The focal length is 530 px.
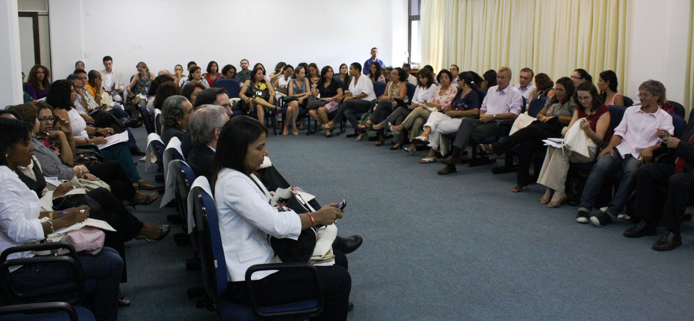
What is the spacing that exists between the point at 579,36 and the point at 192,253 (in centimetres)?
636

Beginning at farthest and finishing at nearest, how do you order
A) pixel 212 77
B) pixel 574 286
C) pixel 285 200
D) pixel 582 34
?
pixel 212 77 > pixel 582 34 > pixel 574 286 > pixel 285 200

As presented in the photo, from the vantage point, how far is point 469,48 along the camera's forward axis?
10.8 metres

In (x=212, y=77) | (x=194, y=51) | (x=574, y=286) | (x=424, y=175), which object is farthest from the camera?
(x=194, y=51)

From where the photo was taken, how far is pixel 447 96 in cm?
723

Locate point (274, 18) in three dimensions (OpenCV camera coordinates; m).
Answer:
(-1.90, -3.72, 13.80)

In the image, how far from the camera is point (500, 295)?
2863 millimetres

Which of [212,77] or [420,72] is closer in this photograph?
[420,72]

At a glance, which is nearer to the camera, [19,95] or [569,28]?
[19,95]

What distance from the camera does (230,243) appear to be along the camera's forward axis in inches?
79.4

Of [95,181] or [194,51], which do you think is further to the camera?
[194,51]

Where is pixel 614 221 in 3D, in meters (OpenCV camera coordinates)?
(2.12, 0.48, 4.18)

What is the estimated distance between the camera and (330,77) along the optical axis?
376 inches

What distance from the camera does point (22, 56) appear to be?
11.8 meters

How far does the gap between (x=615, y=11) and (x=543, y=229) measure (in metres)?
4.26

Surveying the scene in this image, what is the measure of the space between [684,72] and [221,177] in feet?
16.9

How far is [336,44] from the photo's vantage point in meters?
14.5

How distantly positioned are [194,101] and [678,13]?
4811mm

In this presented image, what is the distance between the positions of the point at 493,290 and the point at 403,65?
8.43 meters

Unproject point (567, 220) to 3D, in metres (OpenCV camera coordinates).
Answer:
(1.76, 0.48, 4.23)

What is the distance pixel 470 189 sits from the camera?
529cm

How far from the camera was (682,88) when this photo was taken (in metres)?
5.28

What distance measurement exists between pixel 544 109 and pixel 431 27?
7.42m
